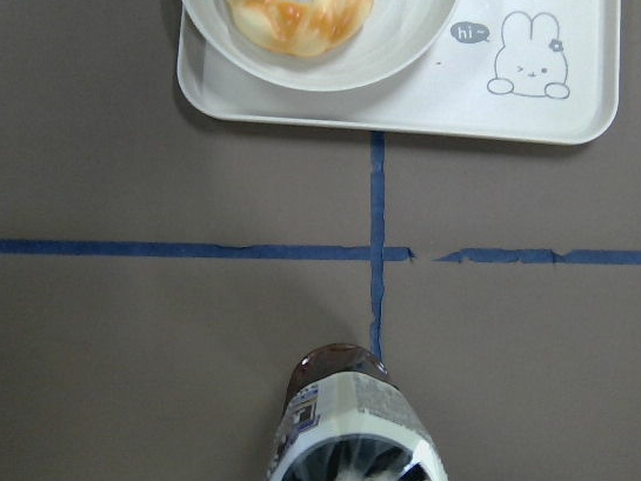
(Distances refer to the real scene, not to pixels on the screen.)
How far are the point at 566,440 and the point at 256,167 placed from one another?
0.289 m

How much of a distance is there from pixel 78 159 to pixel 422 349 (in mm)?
275

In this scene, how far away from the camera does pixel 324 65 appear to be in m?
0.384

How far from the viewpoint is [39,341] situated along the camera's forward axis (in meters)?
0.370

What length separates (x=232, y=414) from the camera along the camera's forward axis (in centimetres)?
37.1

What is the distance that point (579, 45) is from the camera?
0.400m

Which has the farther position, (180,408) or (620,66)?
(620,66)

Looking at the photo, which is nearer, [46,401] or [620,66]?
[46,401]

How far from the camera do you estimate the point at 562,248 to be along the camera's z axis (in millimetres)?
389

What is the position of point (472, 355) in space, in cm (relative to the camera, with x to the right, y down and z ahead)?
(10.6, 8.1, 38.0)

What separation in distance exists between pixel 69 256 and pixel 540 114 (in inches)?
13.67

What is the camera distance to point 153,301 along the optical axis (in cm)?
37.5

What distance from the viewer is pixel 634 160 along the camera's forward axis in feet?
1.299

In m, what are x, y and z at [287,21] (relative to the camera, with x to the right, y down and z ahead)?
(-0.022, -0.144, 0.360)

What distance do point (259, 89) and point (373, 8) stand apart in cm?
10.1

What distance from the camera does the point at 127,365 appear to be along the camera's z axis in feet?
1.217

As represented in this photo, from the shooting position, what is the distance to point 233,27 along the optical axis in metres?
0.377

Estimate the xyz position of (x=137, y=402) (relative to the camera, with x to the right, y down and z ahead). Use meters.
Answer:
(-0.125, 0.111, 0.369)

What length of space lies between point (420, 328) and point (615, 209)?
0.544ft

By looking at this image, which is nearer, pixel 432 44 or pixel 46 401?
pixel 46 401

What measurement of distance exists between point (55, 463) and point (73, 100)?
250 mm
